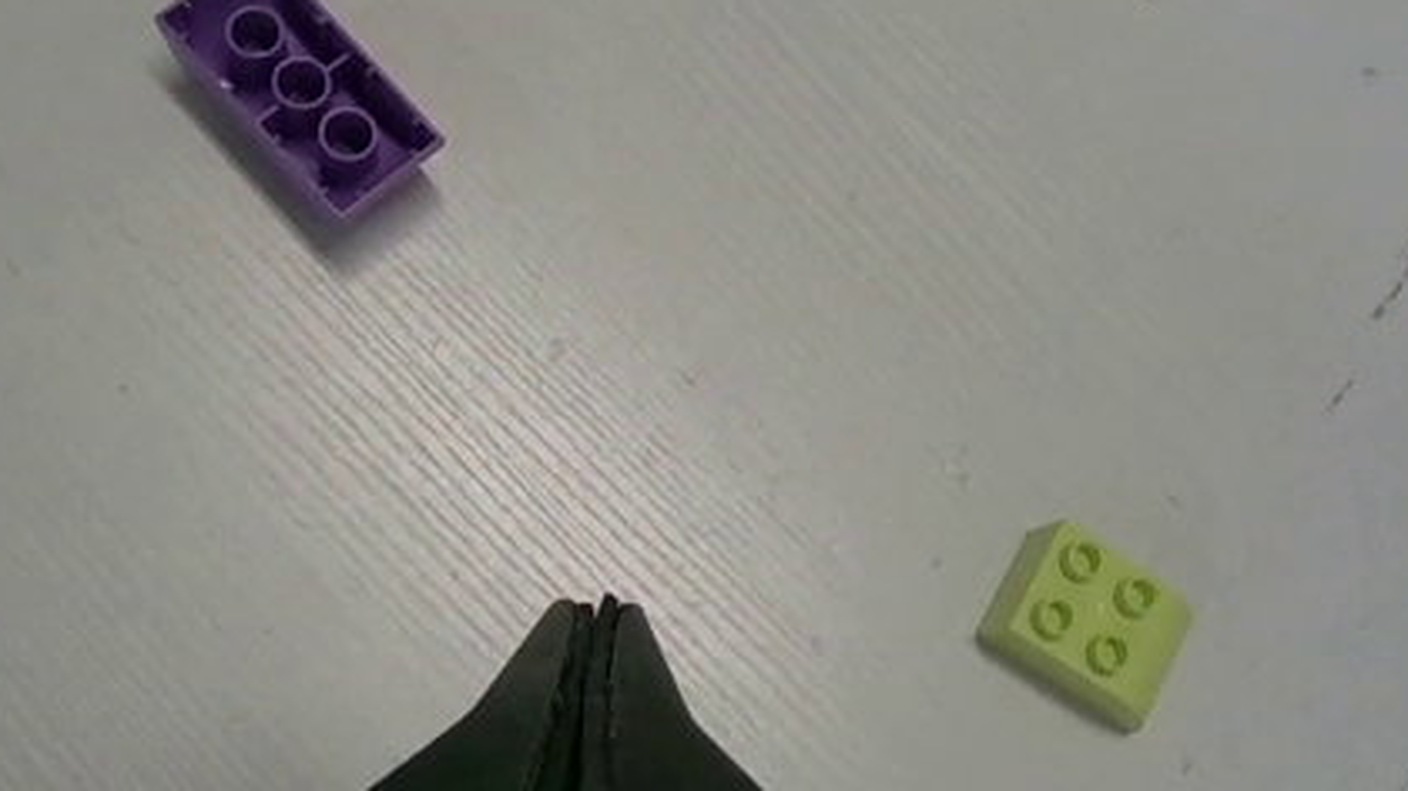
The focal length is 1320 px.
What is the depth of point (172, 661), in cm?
29.2
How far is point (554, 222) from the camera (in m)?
0.328
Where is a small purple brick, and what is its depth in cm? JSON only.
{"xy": [253, 35], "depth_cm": 30.8}
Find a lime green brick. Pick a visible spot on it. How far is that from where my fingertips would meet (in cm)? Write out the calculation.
Where the fingertips would meet: pixel (595, 635), depth ≈ 14.9 cm
Lime green brick: pixel (1087, 621), depth ≈ 31.2 cm
Ahead = object depth - fingertip depth = 31.2 - 14.9 = 16.3 cm
Right of the fingertips ≈ 11.0 cm
Down from the fingertips ≈ 1.5 cm
Total distance = √(ahead² + right² + down²) = √(16.3² + 11.0² + 1.5²) = 19.7 cm
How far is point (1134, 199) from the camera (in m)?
0.360
